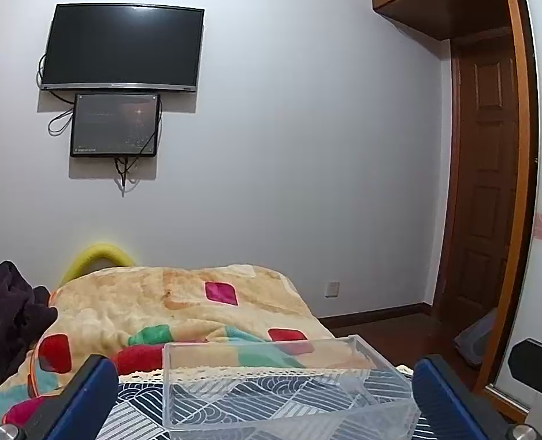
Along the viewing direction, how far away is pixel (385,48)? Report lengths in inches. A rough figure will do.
78 inches

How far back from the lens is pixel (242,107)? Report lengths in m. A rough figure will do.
1.69 metres

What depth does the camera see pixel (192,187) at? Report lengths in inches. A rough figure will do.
65 inches

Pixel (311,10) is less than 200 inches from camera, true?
yep

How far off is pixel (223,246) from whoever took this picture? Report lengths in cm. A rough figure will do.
174 centimetres

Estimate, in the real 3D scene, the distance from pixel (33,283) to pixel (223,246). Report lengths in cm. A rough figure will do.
97 centimetres

